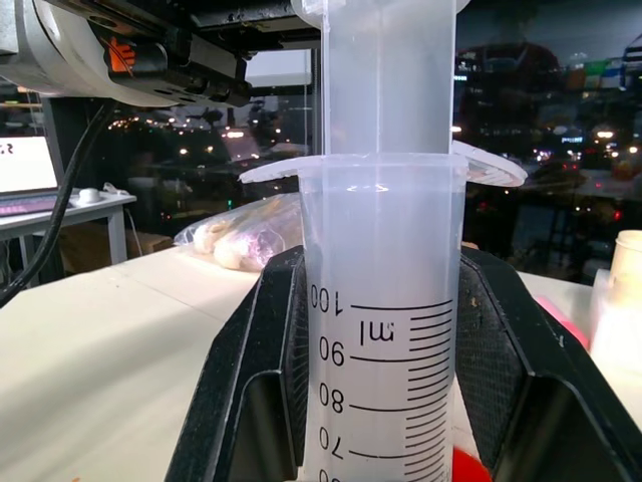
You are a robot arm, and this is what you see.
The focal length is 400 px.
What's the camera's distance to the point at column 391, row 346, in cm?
It's 7.5 cm away.
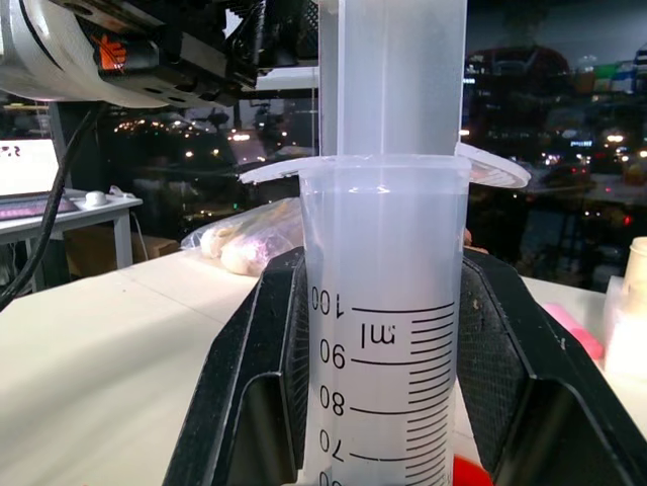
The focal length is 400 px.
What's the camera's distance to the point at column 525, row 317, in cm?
It's 6.4 cm away.
